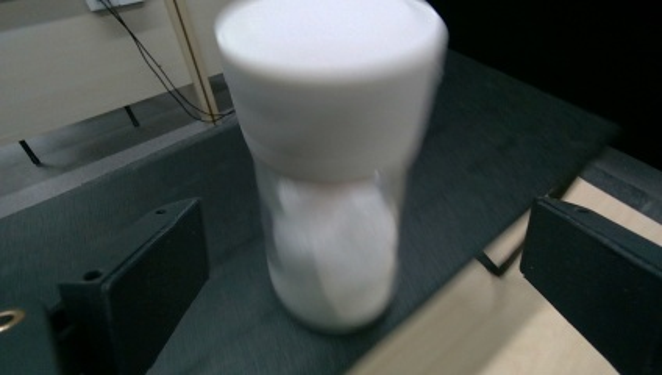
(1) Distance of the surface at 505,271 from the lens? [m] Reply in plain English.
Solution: Roughly 0.450 metres.
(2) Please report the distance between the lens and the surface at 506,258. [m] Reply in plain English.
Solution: 0.454 metres or so.
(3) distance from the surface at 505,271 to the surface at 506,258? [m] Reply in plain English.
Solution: It comes to 0.017 metres.
